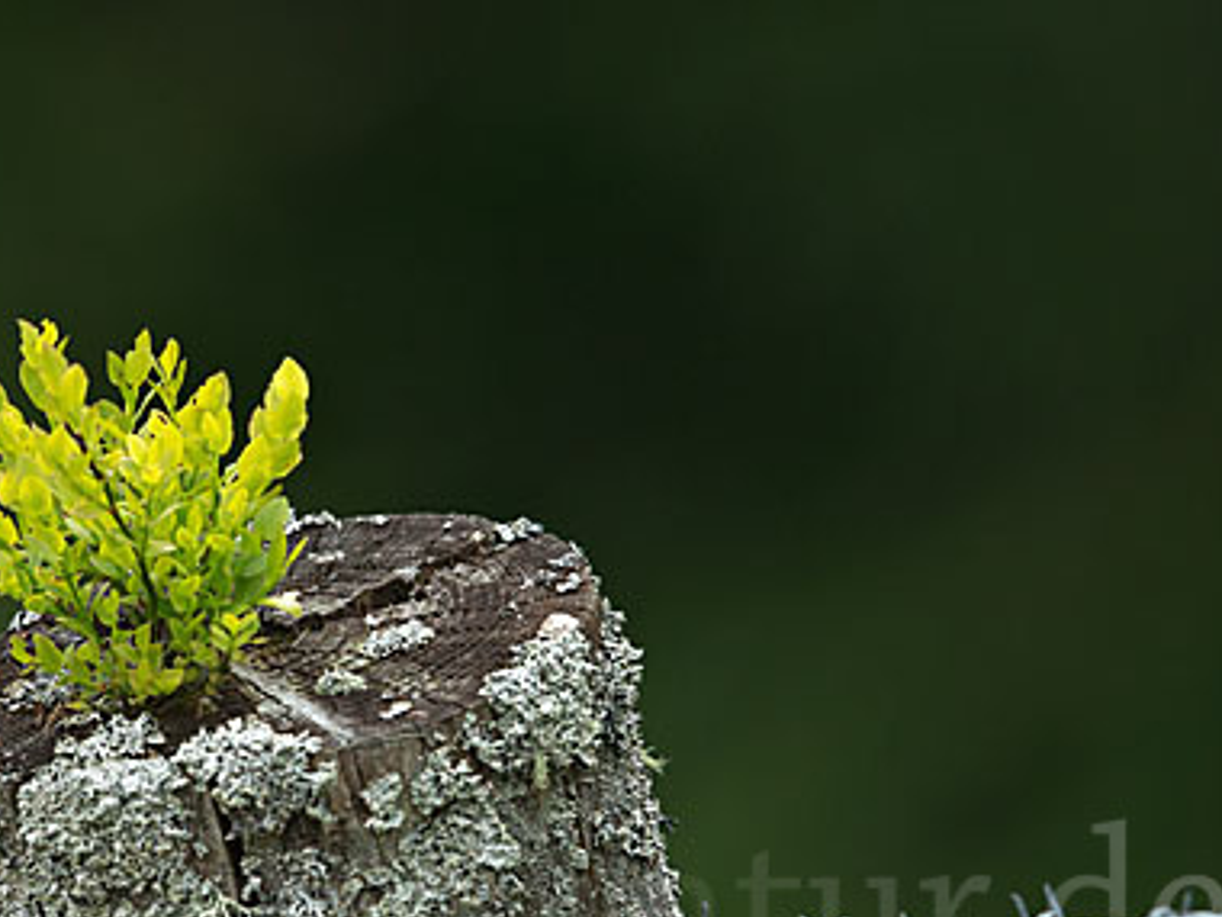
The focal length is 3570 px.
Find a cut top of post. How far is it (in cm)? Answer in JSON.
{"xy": [313, 664], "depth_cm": 75.6}
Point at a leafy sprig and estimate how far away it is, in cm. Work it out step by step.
Position in the image: (136, 513)
Edge pixels: (53, 323), (181, 686)
Size in pixels = √((181 - 53)² + (686 - 323)²) = 385 px
Real size ≈ 7.9 cm
Depth = focal length · real size / size in pixels = 3570 · 7.9 / 385 = 73.3 cm
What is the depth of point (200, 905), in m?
0.702
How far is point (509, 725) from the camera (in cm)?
70.9
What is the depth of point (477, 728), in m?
0.708
